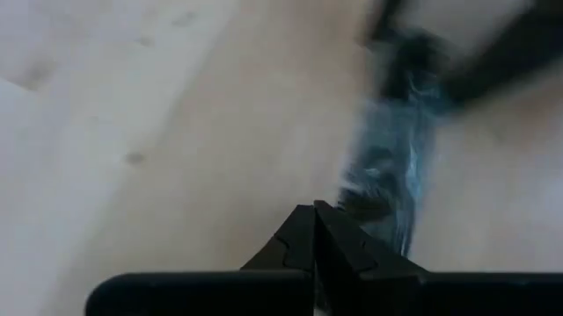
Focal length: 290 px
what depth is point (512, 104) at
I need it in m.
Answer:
about 0.145 meters
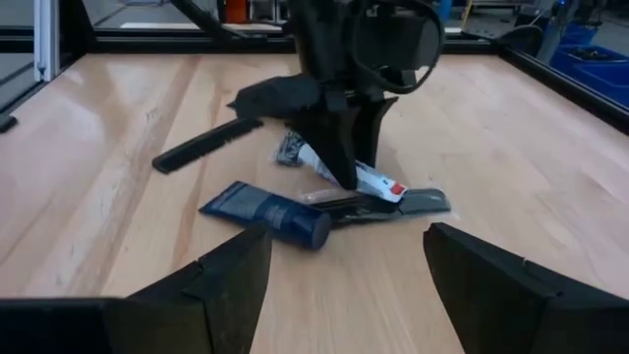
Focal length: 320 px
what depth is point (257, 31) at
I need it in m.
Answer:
about 0.572 meters
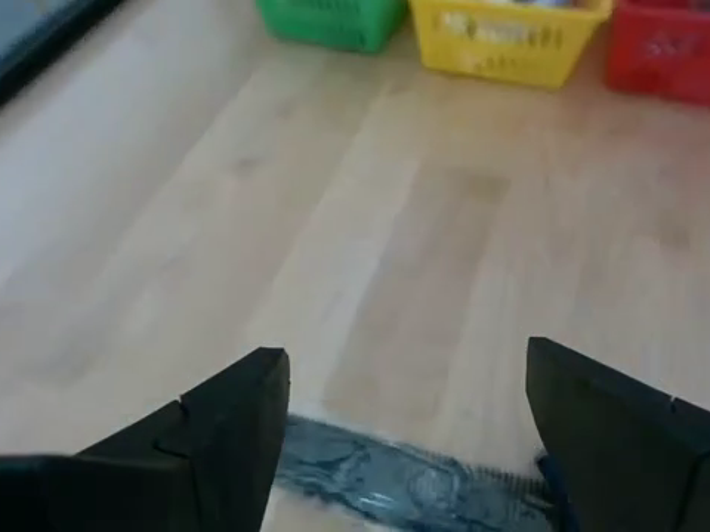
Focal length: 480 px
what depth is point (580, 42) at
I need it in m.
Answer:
about 0.253 meters
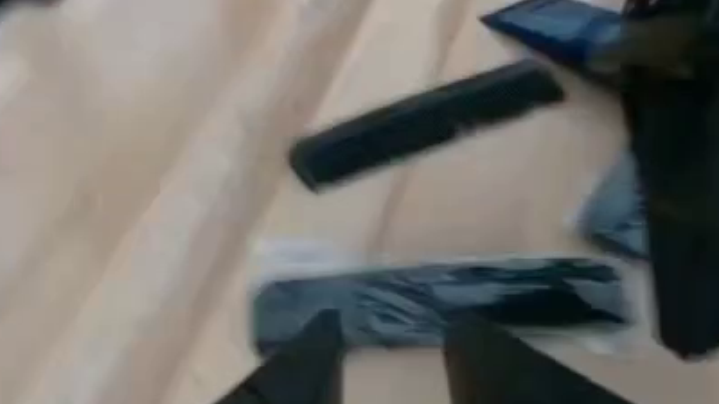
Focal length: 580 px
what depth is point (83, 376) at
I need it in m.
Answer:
about 0.173 meters
